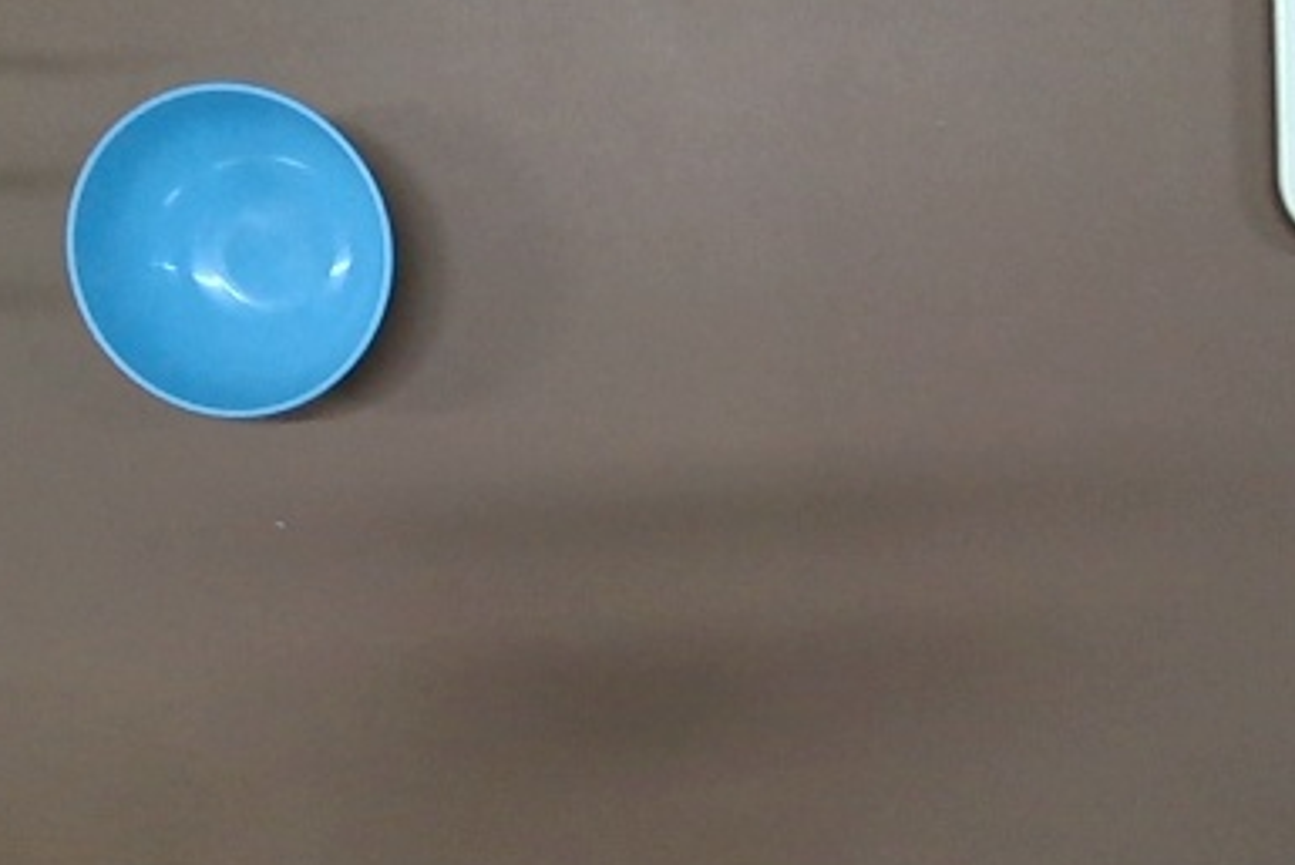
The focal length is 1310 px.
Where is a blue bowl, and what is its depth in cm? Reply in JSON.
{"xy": [230, 223], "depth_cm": 56.2}
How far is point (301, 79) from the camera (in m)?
0.563
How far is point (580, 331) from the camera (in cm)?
57.4
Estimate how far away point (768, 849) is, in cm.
60.5
